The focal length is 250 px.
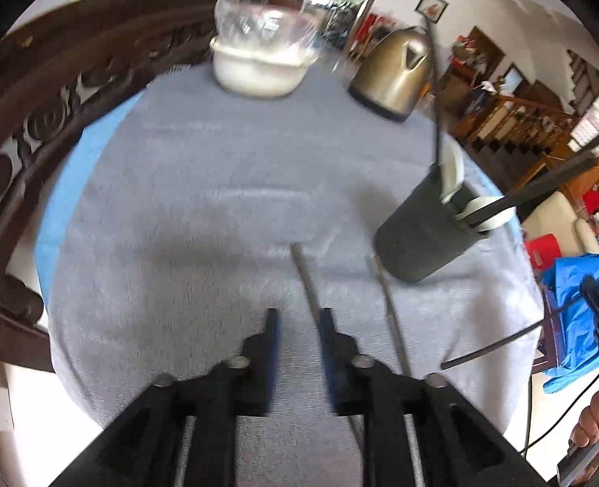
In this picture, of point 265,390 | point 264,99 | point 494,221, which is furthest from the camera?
point 264,99

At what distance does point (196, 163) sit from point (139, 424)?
0.239m

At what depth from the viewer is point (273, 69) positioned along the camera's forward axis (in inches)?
11.32

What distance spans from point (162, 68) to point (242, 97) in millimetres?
234

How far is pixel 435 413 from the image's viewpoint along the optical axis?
1.90 inches

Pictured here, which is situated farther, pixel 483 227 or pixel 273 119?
pixel 273 119

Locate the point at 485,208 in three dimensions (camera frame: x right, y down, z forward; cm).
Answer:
(13.4, -2.6, 13.8)

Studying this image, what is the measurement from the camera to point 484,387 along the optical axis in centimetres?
19.6

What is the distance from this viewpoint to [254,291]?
0.598 feet

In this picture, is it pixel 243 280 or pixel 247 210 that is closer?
pixel 243 280

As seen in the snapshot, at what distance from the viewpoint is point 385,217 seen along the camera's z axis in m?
0.275

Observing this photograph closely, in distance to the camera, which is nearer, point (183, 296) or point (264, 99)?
point (183, 296)

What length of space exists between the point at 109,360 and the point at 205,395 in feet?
0.414

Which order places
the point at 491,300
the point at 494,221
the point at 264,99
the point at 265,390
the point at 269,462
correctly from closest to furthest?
1. the point at 265,390
2. the point at 269,462
3. the point at 494,221
4. the point at 491,300
5. the point at 264,99

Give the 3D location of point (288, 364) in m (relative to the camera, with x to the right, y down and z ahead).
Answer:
(-0.008, 0.087, 0.161)

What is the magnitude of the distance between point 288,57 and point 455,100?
481.6 cm

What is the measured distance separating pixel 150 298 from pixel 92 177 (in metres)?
0.155

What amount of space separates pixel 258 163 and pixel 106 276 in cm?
19.0

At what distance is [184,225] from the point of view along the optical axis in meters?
0.191

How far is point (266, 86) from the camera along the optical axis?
1.045 ft

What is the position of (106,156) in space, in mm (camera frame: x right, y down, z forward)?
(-216, -100, 197)

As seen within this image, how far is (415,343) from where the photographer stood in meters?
0.200

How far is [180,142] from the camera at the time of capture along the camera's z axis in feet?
0.790
